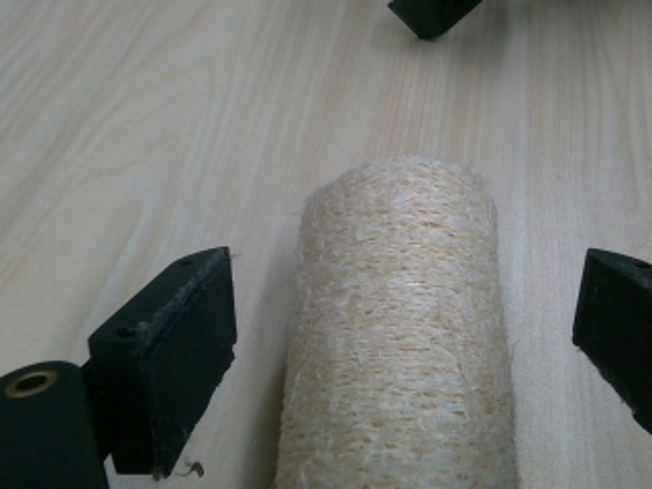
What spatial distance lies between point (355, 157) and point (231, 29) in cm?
8.4

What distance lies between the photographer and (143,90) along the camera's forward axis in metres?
0.174

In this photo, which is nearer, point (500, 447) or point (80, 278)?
point (500, 447)

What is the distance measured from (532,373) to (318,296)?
0.234 ft

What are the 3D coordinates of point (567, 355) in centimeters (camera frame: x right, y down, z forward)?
(7.0, 3.2, 12.1)

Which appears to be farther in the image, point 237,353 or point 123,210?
point 123,210

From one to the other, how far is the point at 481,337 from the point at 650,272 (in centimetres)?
3.3

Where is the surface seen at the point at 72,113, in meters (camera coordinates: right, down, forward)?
(-0.091, -0.048, 0.169)

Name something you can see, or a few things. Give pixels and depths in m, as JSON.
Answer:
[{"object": "roll", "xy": [398, 327], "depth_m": 0.079}]

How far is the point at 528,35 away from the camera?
0.183 m

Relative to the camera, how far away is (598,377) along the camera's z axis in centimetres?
11.8

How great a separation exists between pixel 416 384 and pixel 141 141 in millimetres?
134

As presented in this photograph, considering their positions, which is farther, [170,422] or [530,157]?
[530,157]

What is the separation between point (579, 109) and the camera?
16.3 cm

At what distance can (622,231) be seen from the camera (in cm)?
13.8

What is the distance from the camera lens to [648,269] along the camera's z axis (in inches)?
3.01

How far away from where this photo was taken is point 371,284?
84mm

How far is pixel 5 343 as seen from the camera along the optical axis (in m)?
0.130
